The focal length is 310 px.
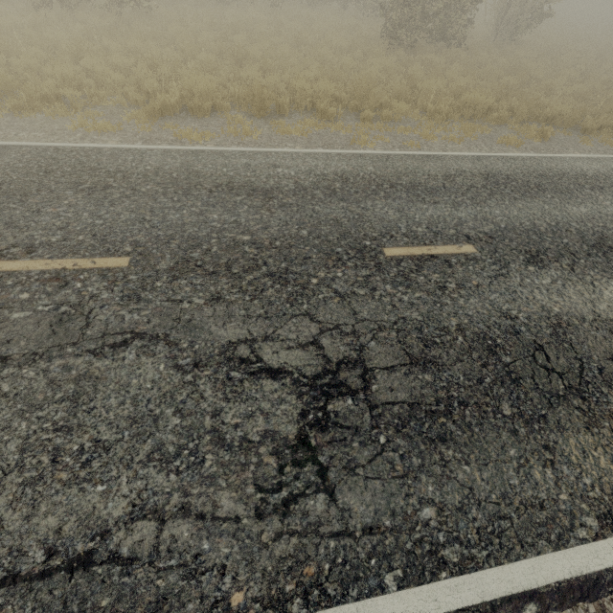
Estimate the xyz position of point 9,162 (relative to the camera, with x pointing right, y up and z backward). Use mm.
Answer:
(-5109, 2476, -5266)

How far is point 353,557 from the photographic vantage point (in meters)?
2.32

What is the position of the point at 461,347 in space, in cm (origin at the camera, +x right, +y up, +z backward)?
(181, -48, -358)

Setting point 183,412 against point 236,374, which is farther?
point 236,374

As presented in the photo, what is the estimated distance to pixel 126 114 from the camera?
7430 millimetres

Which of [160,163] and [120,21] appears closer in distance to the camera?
[160,163]

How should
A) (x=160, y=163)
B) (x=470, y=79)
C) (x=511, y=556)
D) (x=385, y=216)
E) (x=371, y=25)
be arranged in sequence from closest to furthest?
(x=511, y=556) → (x=385, y=216) → (x=160, y=163) → (x=470, y=79) → (x=371, y=25)

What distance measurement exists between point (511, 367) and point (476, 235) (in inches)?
97.6

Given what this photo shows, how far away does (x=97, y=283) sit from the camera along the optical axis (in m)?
3.64

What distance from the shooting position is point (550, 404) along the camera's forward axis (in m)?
3.25

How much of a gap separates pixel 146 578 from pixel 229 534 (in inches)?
23.2

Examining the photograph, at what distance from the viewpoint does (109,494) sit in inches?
94.2

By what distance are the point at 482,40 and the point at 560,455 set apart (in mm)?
22889

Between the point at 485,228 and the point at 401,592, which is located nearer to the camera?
the point at 401,592

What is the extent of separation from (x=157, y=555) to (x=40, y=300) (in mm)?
2919

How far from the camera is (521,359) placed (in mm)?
3559

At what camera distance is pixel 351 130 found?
315 inches

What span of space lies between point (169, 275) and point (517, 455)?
423 centimetres

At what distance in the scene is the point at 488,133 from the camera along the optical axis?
353 inches

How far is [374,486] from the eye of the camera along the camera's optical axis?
262cm

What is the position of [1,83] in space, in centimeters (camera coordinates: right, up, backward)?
(-690, 503, -693)

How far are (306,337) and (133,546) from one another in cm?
224

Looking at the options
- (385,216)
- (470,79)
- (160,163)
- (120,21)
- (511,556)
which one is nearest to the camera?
(511,556)
